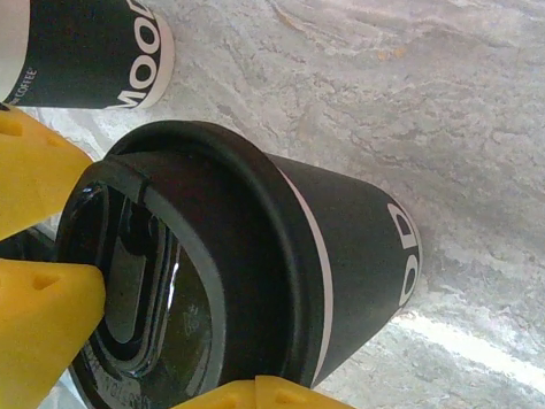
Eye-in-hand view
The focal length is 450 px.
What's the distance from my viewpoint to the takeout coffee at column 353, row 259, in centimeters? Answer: 11.6
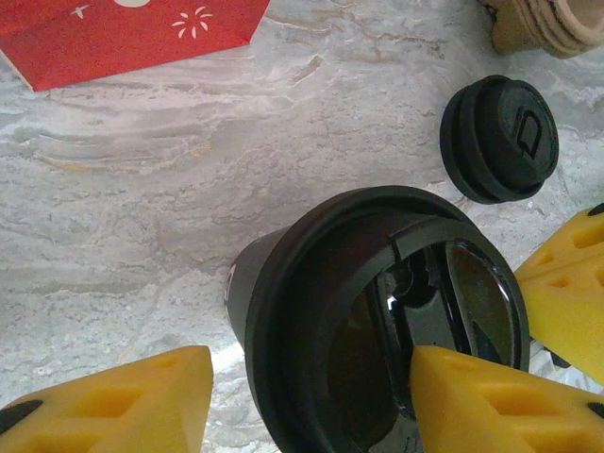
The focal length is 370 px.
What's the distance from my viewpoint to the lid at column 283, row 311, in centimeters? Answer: 9.9
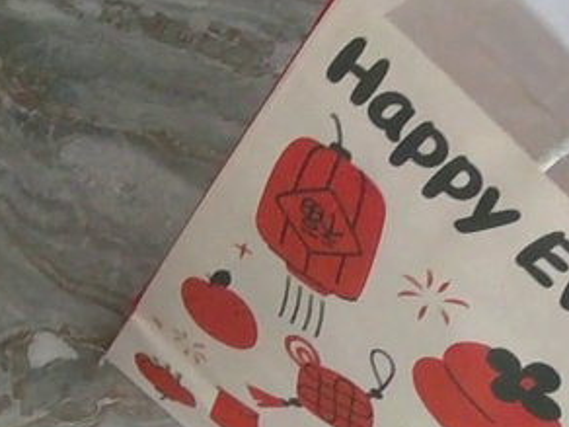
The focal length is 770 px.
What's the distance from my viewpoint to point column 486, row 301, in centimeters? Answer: 22.6
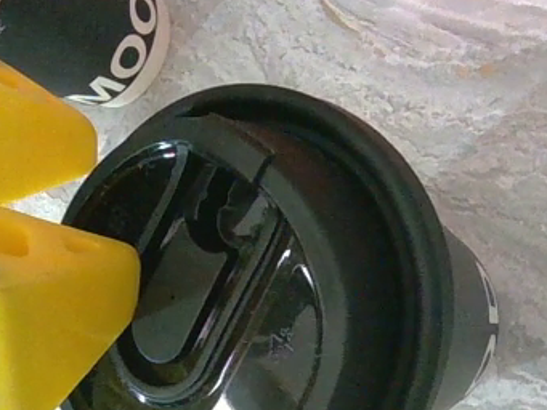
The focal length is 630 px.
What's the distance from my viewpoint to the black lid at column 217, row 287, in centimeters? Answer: 11.2
